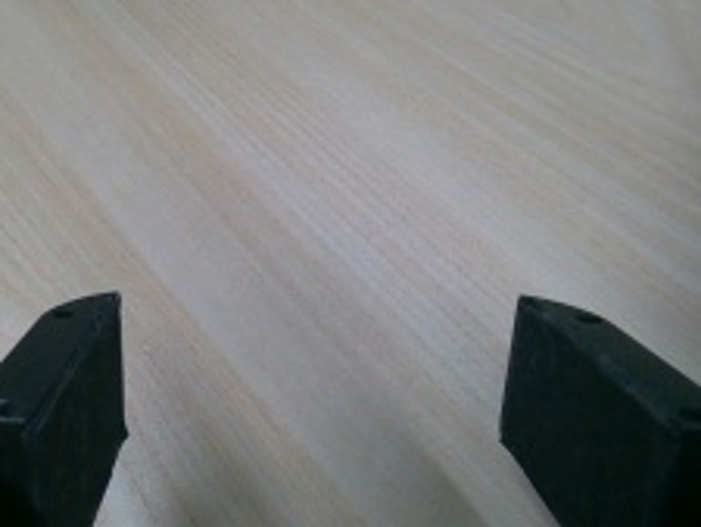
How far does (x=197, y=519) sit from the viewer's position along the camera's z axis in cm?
11.3

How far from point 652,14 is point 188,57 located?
0.395 ft

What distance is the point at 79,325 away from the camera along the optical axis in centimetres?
8.2

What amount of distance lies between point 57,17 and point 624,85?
5.89 inches

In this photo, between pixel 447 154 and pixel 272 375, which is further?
pixel 447 154

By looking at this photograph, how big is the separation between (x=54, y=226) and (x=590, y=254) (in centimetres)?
11.5

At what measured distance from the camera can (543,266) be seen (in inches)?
5.72

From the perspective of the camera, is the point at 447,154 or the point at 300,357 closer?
the point at 300,357

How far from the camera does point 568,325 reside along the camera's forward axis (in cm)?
8.8

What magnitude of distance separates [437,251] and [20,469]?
0.101 meters

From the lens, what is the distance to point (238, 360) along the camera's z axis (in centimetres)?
13.0

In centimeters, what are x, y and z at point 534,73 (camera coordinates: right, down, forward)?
(4.4, -4.6, 17.6)

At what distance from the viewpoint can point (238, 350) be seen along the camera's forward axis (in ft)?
0.431

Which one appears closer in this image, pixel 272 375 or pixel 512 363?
pixel 512 363

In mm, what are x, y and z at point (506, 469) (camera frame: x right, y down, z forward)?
(27, 36, 122)

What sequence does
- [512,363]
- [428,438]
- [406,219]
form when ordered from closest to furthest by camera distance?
[512,363] < [428,438] < [406,219]

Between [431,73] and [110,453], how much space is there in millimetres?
125

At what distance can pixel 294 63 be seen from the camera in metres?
0.176

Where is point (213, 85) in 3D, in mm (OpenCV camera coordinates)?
(-35, -45, 171)

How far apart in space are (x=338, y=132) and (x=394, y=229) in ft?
0.100

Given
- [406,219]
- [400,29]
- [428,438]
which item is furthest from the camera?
[400,29]

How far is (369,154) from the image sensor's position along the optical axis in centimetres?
16.0

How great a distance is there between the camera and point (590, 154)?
16.3 cm
